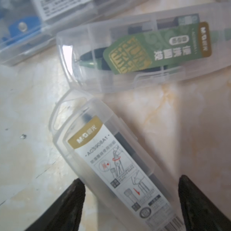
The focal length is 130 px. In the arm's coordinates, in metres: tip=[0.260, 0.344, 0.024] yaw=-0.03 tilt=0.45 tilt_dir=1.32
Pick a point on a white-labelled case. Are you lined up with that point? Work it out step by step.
White-labelled case: pixel (111, 160)
Going straight down, the gripper lands at: (132, 185)
Gap right in the image: about -0.015 m
Gap up in the image: about 0.022 m
Image right, in the arm's axes = (cos(yaw), sin(yaw)) = (cos(-0.03), sin(-0.03)) = (1.000, -0.030)
Image up, in the arm's axes = (-sin(yaw), cos(yaw)) = (0.030, 1.000)
Move = gap right * image right + gap up * image up = -0.015 * (1.000, -0.030) + 0.022 * (0.030, 1.000) = (-0.014, 0.022) m
Goal = tip + move = (0.260, 0.344) + (-0.014, 0.022) = (0.246, 0.366) m
Length of the move = sqrt((-0.014)^2 + 0.022^2) = 0.026 m
Lined up (within 0.02 m)? 0.026 >= 0.02, so no
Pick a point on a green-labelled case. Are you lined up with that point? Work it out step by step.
Green-labelled case: pixel (151, 50)
Going straight down, the gripper lands at: (132, 185)
Gap right in the image: about 0.012 m
Gap up in the image: about 0.089 m
Image right, in the arm's axes = (cos(yaw), sin(yaw)) = (cos(-0.03), sin(-0.03)) = (1.000, -0.030)
Image up, in the arm's axes = (-sin(yaw), cos(yaw)) = (0.030, 1.000)
Move = gap right * image right + gap up * image up = 0.012 * (1.000, -0.030) + 0.089 * (0.030, 1.000) = (0.015, 0.089) m
Goal = tip + move = (0.260, 0.344) + (0.015, 0.089) = (0.275, 0.433) m
Length of the move = sqrt(0.015^2 + 0.089^2) = 0.090 m
Lined up (within 0.02 m)? 0.090 >= 0.02, so no
